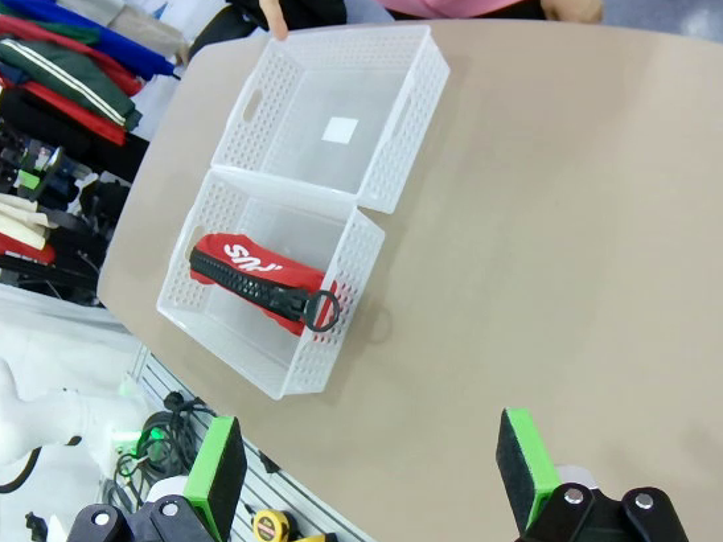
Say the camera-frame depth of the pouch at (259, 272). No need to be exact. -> Roughly 51 cm.
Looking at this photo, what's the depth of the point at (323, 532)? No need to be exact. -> Its depth is about 63 cm.
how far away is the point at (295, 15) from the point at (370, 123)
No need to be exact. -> 161 cm or so.
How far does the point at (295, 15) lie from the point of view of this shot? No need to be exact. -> Roughly 187 cm from the viewpoint.
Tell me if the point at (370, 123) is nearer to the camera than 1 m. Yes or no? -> yes
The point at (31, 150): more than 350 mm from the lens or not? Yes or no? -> yes
